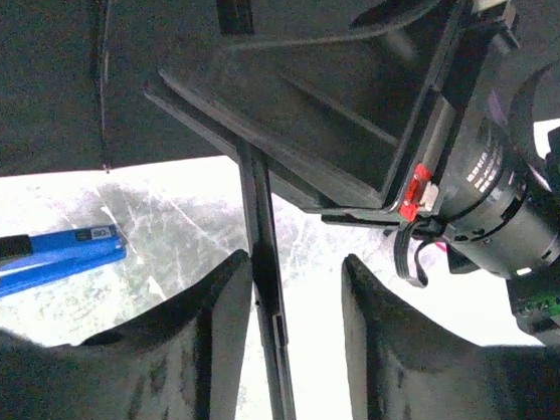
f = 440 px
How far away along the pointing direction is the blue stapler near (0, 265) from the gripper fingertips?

Approximately 131mm

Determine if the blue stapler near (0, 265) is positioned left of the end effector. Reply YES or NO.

YES

